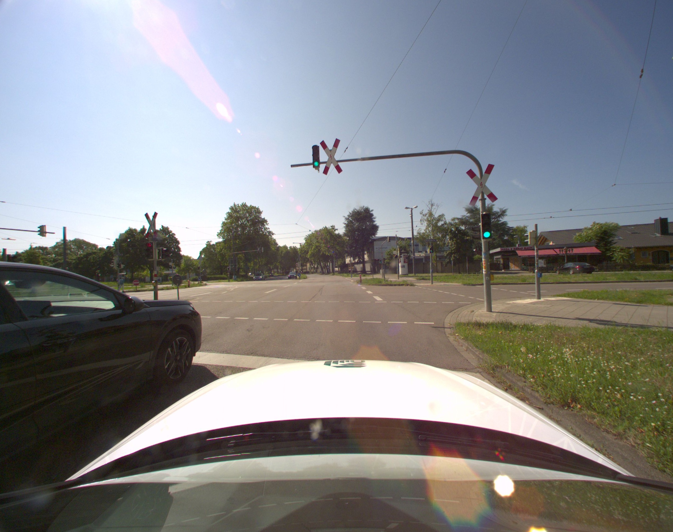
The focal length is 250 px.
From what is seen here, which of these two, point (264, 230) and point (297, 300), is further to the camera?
point (264, 230)

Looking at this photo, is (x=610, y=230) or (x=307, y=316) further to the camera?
(x=610, y=230)

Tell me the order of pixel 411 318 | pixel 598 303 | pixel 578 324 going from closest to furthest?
pixel 578 324, pixel 411 318, pixel 598 303

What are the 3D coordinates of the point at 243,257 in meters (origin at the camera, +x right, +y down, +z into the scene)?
(-25.38, -1.76, 65.10)

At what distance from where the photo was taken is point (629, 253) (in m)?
32.7

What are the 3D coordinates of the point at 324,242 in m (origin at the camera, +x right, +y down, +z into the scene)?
(-4.02, -5.42, 62.54)

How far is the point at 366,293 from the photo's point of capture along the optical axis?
14.6 m

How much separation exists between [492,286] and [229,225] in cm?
4925

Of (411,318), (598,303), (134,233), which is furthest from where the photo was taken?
(134,233)

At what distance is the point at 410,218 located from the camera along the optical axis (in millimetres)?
39476

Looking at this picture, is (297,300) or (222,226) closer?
(297,300)

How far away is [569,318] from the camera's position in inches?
270

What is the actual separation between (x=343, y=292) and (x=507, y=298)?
862 cm

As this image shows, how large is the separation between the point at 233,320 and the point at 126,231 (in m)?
61.6

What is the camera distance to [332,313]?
8.50m

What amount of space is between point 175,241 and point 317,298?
199 ft

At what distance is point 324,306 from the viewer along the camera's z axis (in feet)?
32.9

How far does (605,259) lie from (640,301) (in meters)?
37.2

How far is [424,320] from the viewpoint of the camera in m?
7.07

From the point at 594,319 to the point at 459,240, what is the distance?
37.6 metres

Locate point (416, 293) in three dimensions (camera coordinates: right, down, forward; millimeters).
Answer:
(4064, 1575, 13647)

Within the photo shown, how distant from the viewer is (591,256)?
40035mm

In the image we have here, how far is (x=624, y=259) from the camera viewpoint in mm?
38651
